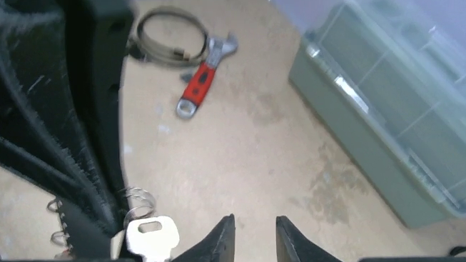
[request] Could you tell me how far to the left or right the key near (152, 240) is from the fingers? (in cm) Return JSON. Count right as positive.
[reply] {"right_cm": -5.5}
